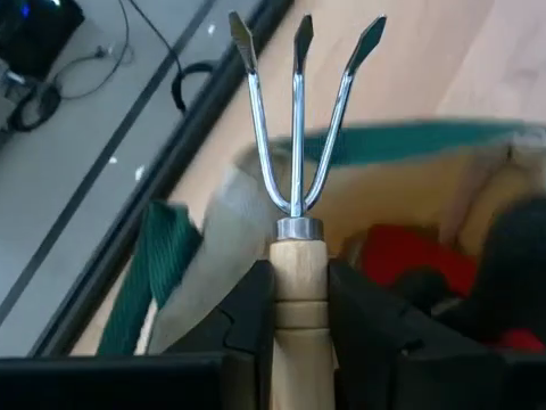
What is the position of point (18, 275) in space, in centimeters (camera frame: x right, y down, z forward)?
(-109.5, 30.1, 153.2)

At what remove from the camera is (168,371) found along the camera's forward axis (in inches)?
1.37

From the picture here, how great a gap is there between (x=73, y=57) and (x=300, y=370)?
2276mm

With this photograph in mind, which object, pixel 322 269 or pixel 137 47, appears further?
pixel 137 47

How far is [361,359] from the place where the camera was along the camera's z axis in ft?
0.243

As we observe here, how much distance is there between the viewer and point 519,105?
24.3 centimetres

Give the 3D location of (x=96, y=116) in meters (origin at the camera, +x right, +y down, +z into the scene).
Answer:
(-0.830, -0.413, 1.694)

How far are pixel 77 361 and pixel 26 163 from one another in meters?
2.104

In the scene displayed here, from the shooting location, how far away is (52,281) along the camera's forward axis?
1453mm

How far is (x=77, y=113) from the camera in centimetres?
174.9

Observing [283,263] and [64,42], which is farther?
[64,42]

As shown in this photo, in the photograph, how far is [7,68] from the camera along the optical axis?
6.292 ft

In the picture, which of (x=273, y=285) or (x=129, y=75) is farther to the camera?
(x=129, y=75)

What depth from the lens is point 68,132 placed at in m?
1.724

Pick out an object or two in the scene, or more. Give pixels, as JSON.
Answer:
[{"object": "three-pronged hand fork", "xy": [300, 126]}]

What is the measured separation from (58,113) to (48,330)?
6.072ft

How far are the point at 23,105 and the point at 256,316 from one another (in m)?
2.315

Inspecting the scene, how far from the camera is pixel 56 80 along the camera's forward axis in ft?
6.240
